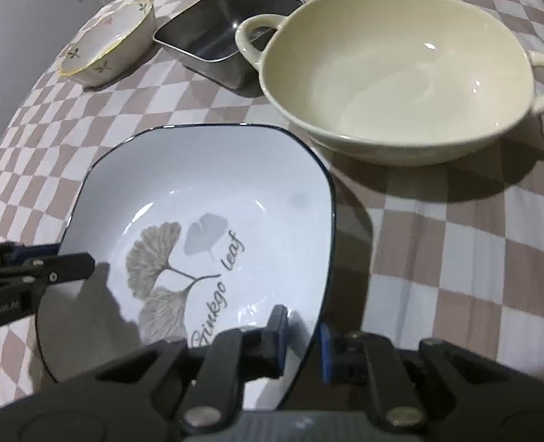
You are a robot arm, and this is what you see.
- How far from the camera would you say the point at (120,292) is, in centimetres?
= 19
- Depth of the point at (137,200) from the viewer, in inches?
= 8
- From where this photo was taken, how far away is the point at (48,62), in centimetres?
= 85
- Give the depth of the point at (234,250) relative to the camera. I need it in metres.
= 0.18
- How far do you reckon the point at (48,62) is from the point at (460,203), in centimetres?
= 119
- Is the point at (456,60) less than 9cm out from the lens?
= no
